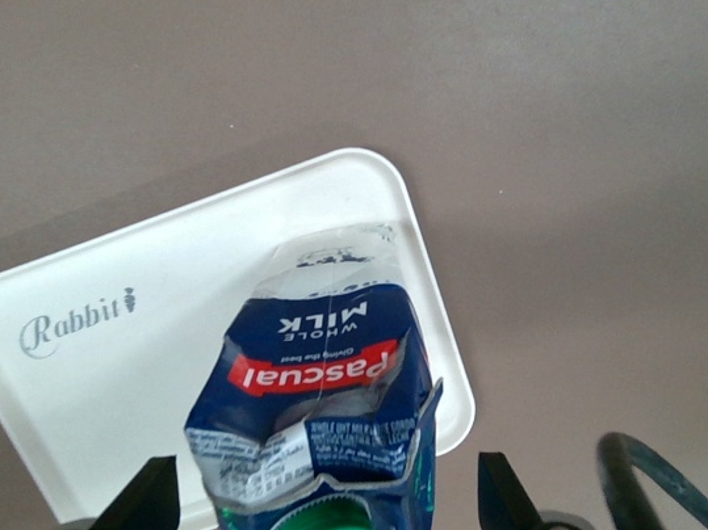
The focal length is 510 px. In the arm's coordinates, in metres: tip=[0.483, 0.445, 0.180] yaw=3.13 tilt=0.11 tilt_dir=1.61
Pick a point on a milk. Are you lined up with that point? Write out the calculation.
Milk: at (321, 448)
Where the gripper would land: (328, 462)
Gap right in the image ≈ 0.000 m
Gap up in the image ≈ 0.022 m
Image right, in the arm's axes = (cos(yaw), sin(yaw)) = (cos(3.13), sin(3.13)) = (-1.000, 0.012)
Image up, in the arm's axes = (-sin(yaw), cos(yaw)) = (-0.012, -1.000)
Move = gap right * image right + gap up * image up = 0.000 * (-1.000, 0.012) + 0.022 * (-0.012, -1.000) = (0.000, -0.022) m
Target = tip + move = (0.483, 0.445) + (0.000, -0.022) = (0.483, 0.423) m
Length of the move = sqrt(0.000^2 + (-0.022)^2) = 0.022 m
Lined up (within 0.02 m)? 0.022 >= 0.02, so no
